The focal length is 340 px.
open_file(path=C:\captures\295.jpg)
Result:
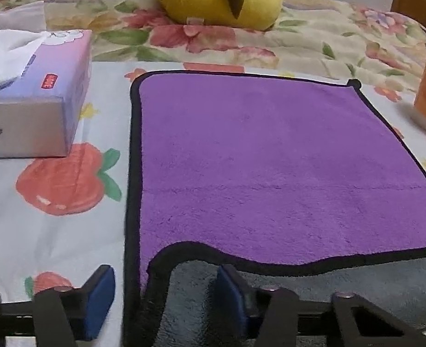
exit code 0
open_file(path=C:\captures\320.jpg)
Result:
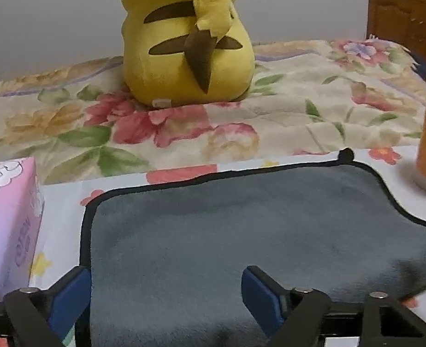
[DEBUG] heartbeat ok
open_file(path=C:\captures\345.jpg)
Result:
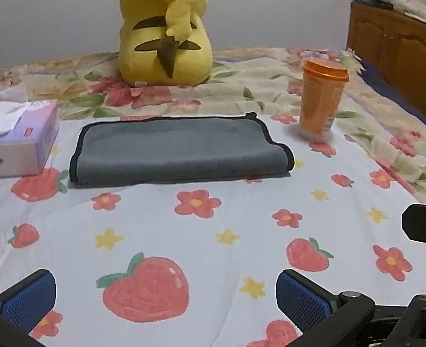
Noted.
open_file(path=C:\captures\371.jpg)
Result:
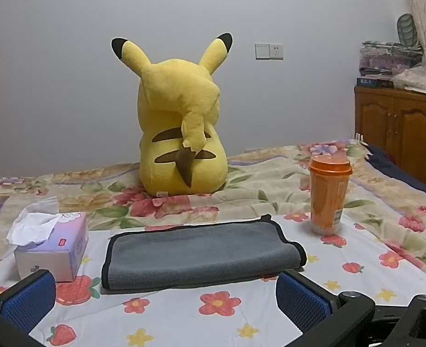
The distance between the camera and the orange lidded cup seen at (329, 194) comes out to 58.6 cm.
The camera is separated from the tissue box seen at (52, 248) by 44.7 cm.
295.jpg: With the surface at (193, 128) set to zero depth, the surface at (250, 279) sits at -12.1 cm.
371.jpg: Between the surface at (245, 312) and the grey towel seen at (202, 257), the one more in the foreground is the surface at (245, 312).
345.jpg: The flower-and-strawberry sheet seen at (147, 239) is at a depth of 34.4 cm.
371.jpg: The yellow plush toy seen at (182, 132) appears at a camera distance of 86.0 cm.
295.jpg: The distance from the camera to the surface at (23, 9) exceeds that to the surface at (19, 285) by 10.3 cm.
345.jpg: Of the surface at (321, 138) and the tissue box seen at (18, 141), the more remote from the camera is the surface at (321, 138).
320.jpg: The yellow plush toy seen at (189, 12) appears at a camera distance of 49.8 cm.
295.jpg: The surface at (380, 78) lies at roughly 54.0 cm from the camera.
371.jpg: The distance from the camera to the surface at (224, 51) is 98.2 cm.
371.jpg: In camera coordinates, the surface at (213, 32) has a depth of 179.2 cm.
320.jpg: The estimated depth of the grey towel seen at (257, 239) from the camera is 26.7 cm.
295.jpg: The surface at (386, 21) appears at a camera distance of 88.4 cm.
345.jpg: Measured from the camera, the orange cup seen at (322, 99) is 54.1 cm away.
